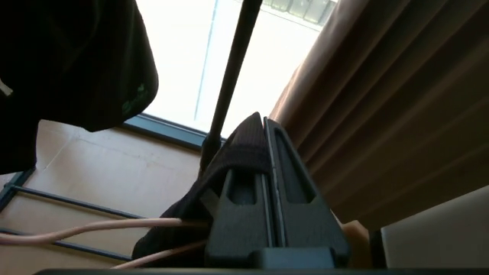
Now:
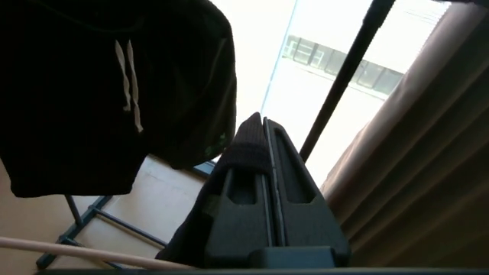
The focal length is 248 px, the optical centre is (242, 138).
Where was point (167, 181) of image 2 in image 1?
[102, 143]
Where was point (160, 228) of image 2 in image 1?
[102, 195]
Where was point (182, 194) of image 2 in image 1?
[122, 155]
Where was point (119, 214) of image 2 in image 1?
[49, 187]
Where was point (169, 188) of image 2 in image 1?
[105, 151]
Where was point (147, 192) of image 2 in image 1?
[79, 159]
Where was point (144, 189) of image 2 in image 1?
[75, 156]
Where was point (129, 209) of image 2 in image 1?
[61, 179]
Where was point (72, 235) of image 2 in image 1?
out of view
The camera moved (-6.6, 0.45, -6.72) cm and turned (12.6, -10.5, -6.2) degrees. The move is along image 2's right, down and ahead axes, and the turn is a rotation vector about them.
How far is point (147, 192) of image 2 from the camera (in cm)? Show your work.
In image 1: (79, 159)
Lens distortion: small
Without the rotation = (79, 159) rotated by (-12.6, 10.5, 6.2) degrees = (129, 196)
Parallax in x = 129 − 147 = -18 px
Pixels from centre = 129 − 242 = -113 px
Depth = (focal length × move right − pixels from centre × move ahead) / parallax = (248 × (-6.6) − (-113) × (-6.72)) / (-18) = (-1636.8 − 759.36) / (-18) = -2396.16 / (-18) = 133.1 cm
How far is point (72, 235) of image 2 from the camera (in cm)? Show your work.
In image 1: out of view, so can't triangulate
Depth ≈ 111.9 cm
